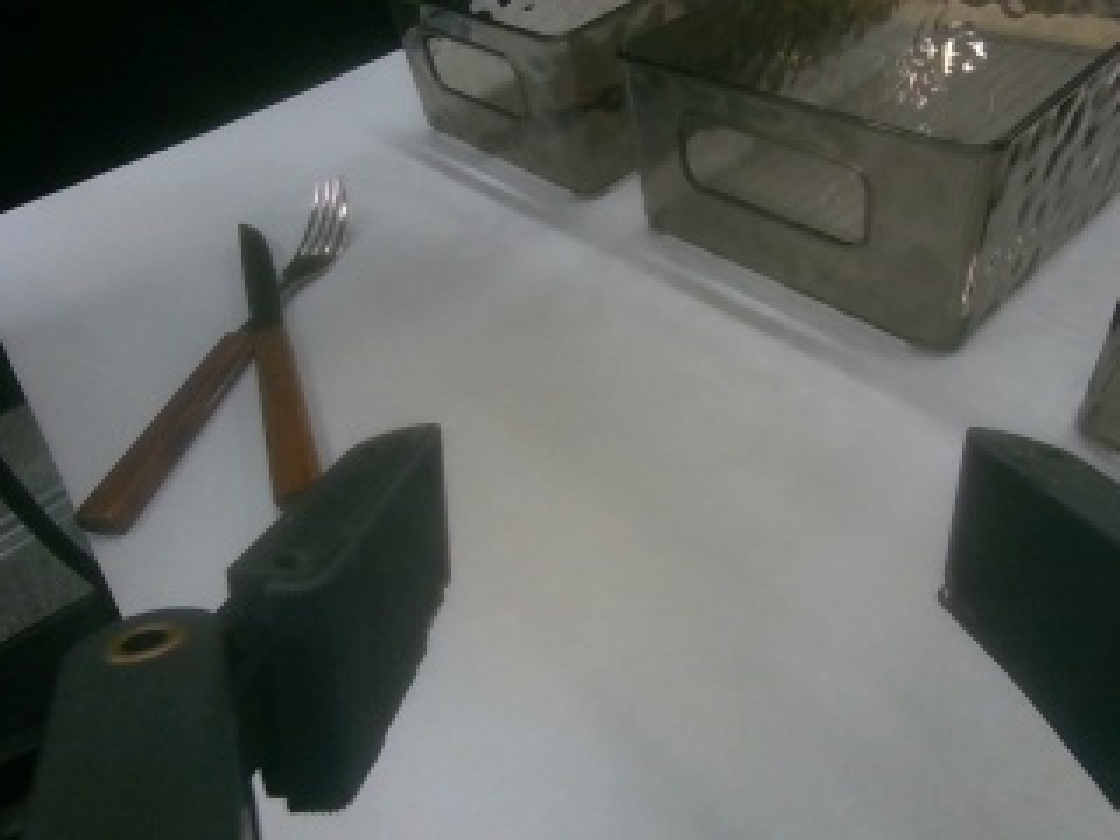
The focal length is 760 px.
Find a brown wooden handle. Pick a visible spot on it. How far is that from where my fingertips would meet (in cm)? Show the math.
Where the fingertips would meet: pixel (689, 465), depth ≈ 11.2 cm
Brown wooden handle: pixel (113, 509), depth ≈ 25.4 cm
Forward = object depth − fingertip depth = 25.4 − 11.2 = 14.2 cm
Right of the fingertips ≈ -18.2 cm
Down from the fingertips ≈ 2.3 cm
Distance = √(forward² + right² + down²) = √(14.2² + (-18.2)² + 2.3²) = 23.2 cm
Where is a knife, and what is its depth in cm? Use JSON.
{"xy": [281, 393], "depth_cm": 28.2}
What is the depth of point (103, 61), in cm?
95.5
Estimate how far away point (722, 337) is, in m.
0.281
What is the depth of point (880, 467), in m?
0.229
